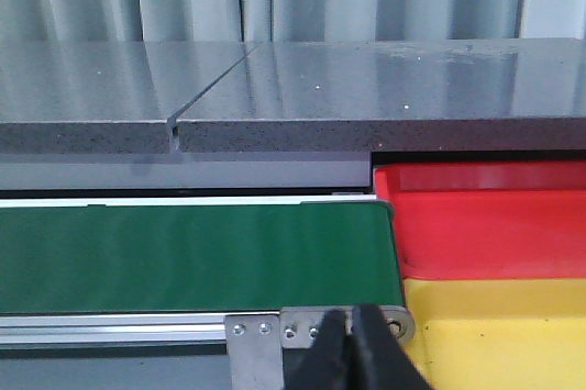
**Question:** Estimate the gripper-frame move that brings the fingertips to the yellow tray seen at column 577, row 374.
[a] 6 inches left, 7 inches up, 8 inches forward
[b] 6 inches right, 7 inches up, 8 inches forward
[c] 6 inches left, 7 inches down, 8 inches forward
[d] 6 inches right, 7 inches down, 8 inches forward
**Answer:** d

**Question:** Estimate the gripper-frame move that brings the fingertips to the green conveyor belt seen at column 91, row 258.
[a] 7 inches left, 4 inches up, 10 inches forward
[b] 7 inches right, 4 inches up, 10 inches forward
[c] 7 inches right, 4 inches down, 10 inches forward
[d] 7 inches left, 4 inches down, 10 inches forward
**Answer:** d

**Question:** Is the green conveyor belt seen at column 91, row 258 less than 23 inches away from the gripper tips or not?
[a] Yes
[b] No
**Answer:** a

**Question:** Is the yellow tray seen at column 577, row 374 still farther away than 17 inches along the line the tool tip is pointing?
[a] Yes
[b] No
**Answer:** b

